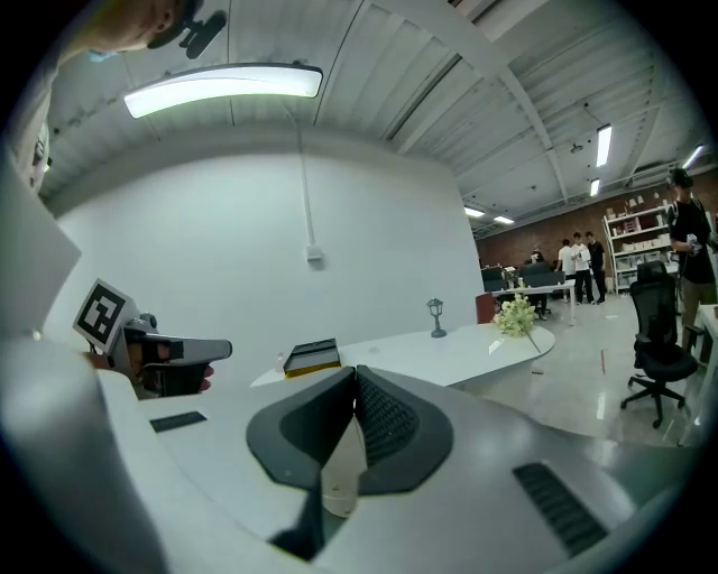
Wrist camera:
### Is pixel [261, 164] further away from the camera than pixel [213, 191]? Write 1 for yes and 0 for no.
1

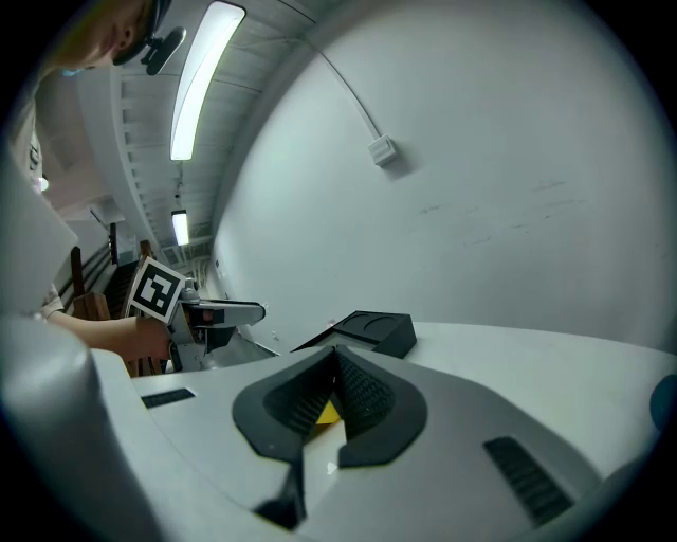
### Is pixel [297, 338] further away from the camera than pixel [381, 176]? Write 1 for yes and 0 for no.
1

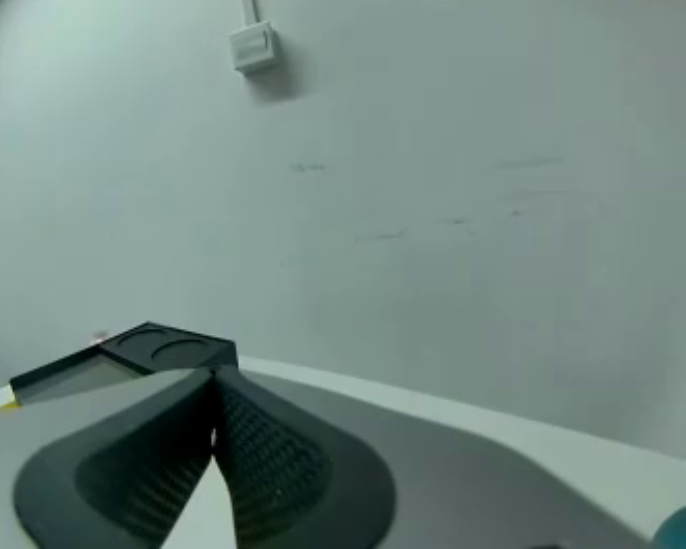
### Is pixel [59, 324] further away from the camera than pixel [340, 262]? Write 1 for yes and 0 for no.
1

